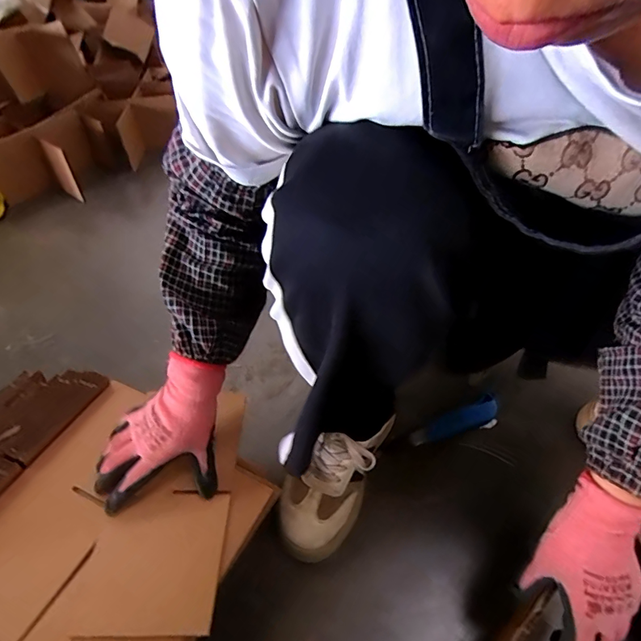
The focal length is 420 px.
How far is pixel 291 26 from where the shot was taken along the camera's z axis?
0.189m

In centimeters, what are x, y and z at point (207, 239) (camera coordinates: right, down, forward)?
(-10.9, -7.8, 41.2)

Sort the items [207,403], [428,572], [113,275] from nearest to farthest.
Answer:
[207,403]
[428,572]
[113,275]

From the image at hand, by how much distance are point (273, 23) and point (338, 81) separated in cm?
3.6

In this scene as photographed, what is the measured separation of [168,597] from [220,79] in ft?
1.429

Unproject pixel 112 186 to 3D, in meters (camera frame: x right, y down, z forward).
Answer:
(-0.509, -0.326, 1.062)

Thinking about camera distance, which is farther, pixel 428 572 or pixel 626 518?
pixel 428 572

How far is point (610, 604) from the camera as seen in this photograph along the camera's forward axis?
314 millimetres

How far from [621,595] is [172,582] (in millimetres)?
396

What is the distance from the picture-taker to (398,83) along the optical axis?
18.5 centimetres

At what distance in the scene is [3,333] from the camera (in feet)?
2.636

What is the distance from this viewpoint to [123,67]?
1.339m

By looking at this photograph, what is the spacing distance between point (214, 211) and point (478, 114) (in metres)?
0.276

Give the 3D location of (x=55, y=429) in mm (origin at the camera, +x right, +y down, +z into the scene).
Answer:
(-315, 131, 510)

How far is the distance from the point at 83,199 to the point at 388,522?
3.241ft

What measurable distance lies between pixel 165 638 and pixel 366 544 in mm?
240

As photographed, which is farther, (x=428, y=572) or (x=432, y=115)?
(x=428, y=572)

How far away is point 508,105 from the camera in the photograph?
0.607 feet

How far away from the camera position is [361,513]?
1.739 feet

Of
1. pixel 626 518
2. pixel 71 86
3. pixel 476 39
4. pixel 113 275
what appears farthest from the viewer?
pixel 71 86

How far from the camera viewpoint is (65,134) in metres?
1.006

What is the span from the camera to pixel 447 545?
0.511 m
